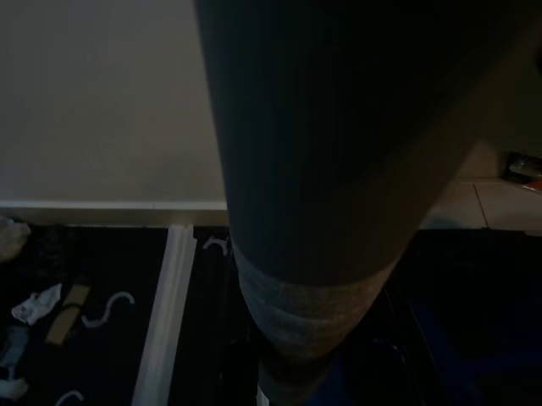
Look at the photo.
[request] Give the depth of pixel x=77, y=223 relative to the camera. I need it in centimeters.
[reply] Looks like 85.0 centimeters.
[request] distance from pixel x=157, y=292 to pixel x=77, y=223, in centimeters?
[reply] I get 28.9 centimeters.
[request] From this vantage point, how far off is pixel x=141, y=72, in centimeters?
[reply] Roughly 47.4 centimeters.
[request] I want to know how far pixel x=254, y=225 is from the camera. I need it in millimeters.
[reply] Pixel x=254, y=225 sits about 55 millimeters away.
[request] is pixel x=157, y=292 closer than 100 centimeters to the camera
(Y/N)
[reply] Y.
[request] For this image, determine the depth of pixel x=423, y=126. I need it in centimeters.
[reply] Maybe 4.1 centimeters.
